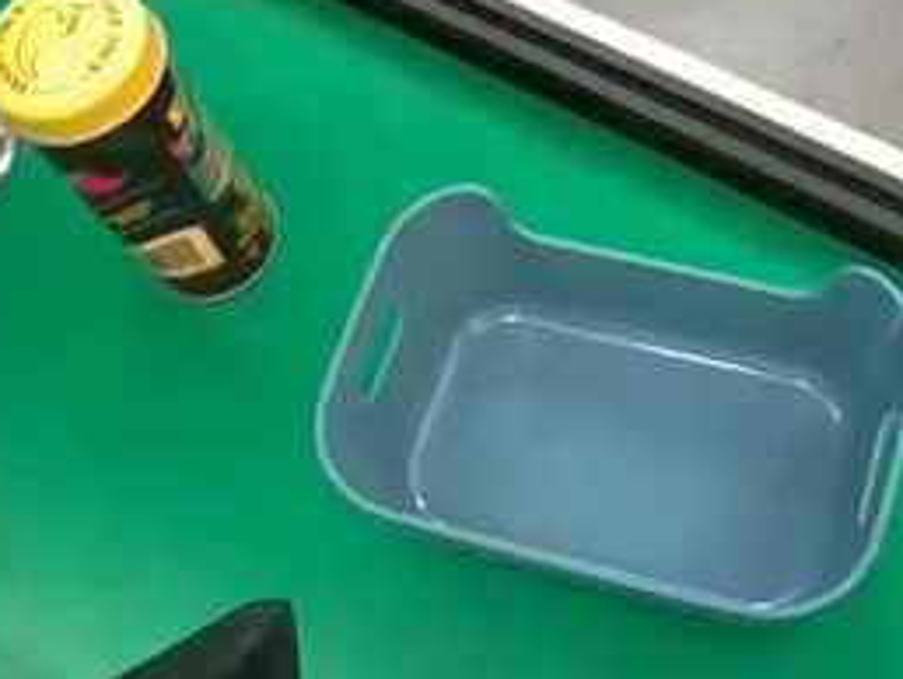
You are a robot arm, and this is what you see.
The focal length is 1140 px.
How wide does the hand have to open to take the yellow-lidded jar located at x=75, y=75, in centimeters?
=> 4.3cm
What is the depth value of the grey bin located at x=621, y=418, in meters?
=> 0.368m
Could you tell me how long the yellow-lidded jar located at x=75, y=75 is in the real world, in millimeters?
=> 109mm
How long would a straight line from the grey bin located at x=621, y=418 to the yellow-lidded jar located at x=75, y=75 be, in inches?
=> 7.3in
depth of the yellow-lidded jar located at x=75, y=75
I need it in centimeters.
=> 30.6cm
